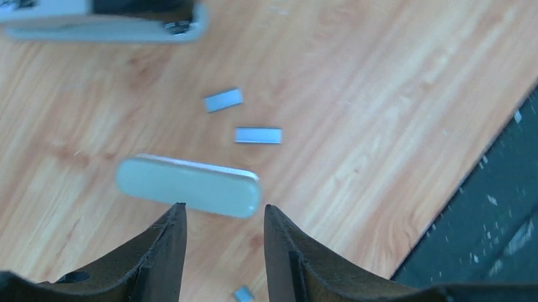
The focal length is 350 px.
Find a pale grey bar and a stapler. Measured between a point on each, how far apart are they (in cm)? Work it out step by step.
Pale grey bar: at (248, 134), depth: about 27.9 cm
Stapler: at (90, 9), depth: about 21.8 cm
Gap across the image: about 12.7 cm
Depth gap = 27.9 - 21.8 = 6.1 cm
Total distance = sqrt(gap across the image^2 + depth gap^2) = sqrt(12.7^2 + 6.1^2) = 14.1 cm
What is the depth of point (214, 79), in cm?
27.5
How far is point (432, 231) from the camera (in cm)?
29.2
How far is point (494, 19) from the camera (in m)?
0.272
